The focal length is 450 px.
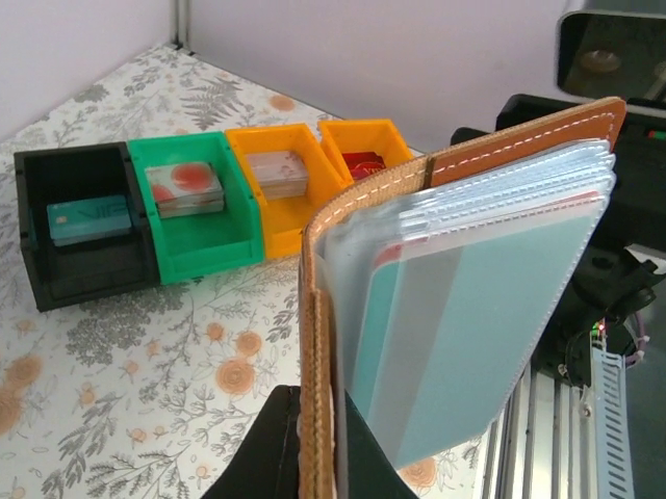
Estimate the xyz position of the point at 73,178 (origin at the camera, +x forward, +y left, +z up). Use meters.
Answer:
(0.516, 0.312, 0.085)

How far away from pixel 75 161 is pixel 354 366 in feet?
1.707

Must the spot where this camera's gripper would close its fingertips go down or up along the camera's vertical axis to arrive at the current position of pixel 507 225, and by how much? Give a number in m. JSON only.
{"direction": "up", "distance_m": 0.039}

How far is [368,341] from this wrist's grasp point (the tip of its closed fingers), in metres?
0.019

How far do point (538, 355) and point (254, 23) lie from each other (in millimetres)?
709

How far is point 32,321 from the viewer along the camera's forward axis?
0.442m

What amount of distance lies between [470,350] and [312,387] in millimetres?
54

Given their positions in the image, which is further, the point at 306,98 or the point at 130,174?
the point at 306,98

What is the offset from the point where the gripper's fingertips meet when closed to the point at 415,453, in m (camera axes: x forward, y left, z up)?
(0.042, -0.029, -0.027)

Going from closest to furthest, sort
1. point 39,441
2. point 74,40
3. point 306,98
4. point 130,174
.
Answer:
point 39,441
point 130,174
point 74,40
point 306,98

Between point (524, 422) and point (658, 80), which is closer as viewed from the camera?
point (658, 80)

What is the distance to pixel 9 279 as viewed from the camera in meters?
0.463

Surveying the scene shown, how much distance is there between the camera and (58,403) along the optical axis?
402 mm

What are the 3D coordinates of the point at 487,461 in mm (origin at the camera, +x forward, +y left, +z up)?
(477, -159, -220)

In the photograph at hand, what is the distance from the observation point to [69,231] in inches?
19.63

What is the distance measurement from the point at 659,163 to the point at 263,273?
1.461 ft

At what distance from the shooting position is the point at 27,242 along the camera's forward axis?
0.409 metres

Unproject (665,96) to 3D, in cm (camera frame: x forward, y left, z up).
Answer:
(14.9, -10.5, 4.9)

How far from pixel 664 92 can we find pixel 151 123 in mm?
666

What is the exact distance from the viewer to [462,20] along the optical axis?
699 mm

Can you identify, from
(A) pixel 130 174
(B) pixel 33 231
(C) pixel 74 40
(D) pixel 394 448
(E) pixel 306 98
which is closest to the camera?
(D) pixel 394 448

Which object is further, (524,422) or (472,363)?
(524,422)

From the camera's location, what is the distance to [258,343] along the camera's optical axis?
1.618ft

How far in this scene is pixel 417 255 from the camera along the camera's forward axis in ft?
0.291

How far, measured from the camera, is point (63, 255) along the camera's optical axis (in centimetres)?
49.6

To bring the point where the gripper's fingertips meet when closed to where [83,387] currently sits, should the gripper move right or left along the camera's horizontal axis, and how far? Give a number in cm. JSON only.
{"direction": "left", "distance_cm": 23.6}

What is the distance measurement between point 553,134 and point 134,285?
0.456 metres
